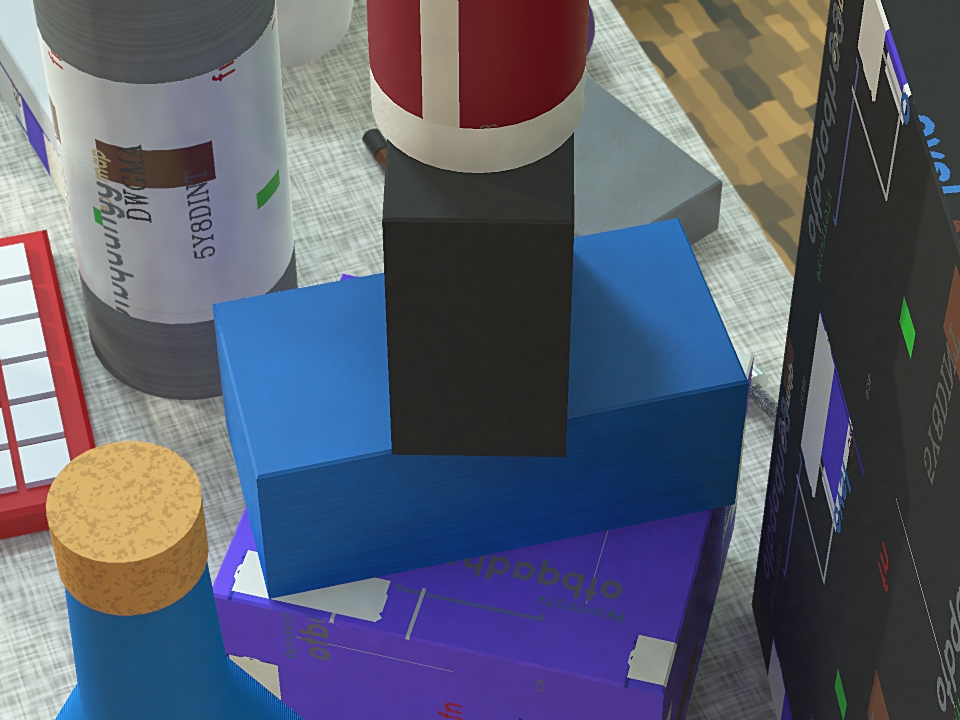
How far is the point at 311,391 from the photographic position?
2.350 ft

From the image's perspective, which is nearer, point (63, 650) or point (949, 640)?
point (949, 640)

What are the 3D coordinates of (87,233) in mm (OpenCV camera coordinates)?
(-131, -42, 872)

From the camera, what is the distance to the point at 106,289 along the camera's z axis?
0.887 meters

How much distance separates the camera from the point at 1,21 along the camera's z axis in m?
0.987

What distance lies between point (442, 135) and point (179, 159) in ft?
0.700

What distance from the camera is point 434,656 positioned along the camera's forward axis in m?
0.733

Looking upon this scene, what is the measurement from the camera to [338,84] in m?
1.025

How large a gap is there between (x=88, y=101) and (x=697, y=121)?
157.8 cm

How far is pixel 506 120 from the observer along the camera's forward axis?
0.631 meters

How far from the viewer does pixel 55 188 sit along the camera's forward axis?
3.240ft

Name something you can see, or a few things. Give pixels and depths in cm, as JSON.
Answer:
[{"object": "box", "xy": [447, 508], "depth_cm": 72.7}]

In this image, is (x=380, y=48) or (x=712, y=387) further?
(x=712, y=387)

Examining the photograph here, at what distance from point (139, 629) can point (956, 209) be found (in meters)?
0.198

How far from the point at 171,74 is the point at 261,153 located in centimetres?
5.7

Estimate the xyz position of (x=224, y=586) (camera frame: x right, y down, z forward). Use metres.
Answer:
(-0.073, 0.064, 0.741)

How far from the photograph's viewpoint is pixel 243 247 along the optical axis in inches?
34.33

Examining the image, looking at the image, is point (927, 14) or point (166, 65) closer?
point (927, 14)
